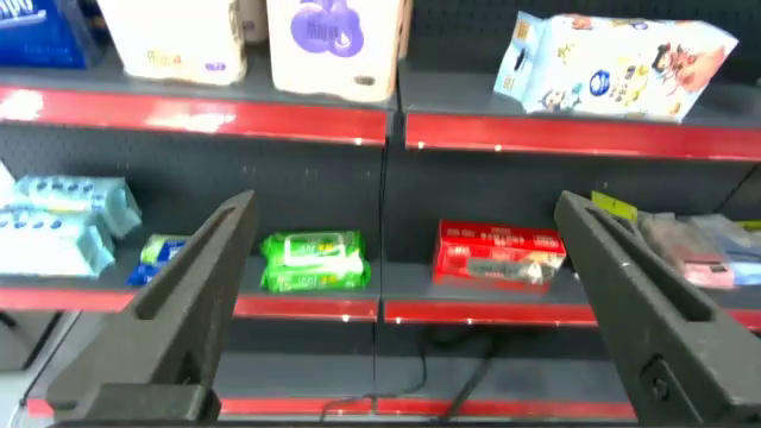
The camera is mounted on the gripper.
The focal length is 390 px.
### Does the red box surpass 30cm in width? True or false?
false

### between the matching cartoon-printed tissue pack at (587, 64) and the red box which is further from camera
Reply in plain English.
Looking at the matching cartoon-printed tissue pack at (587, 64) and the red box, the one further back is the red box.

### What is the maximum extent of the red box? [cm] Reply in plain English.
At full length, the red box measures close to 23.9cm.

